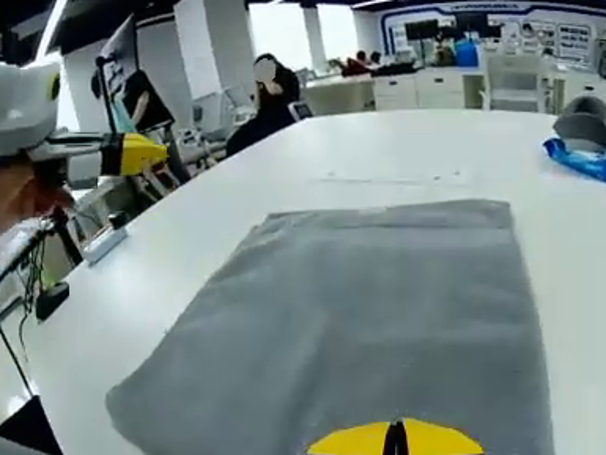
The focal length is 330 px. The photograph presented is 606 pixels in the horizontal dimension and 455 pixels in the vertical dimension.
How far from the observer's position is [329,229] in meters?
0.42

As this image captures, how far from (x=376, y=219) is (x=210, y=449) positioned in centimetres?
32.2

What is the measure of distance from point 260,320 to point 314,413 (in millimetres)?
119

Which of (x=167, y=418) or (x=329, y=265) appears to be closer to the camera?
(x=167, y=418)

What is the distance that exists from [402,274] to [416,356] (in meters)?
0.10

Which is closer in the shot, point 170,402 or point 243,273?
point 170,402

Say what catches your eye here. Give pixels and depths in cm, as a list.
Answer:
- gray towel [353, 331]: 26.1 cm

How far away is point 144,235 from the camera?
65.2 centimetres

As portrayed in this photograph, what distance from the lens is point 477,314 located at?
234 millimetres

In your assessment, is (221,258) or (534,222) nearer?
(534,222)

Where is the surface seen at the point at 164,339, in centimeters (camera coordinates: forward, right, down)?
(32.5, -15.6, 11.2)

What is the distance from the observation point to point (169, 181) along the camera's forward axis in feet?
7.94

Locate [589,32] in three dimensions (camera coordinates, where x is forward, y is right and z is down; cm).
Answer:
(346.0, 456.9, -380.2)

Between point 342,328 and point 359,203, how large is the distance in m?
0.24

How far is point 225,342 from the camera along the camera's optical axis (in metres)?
0.29

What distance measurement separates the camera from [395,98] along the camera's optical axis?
265.8 centimetres

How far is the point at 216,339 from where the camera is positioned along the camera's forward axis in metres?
0.30

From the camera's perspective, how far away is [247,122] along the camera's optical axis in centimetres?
273.8
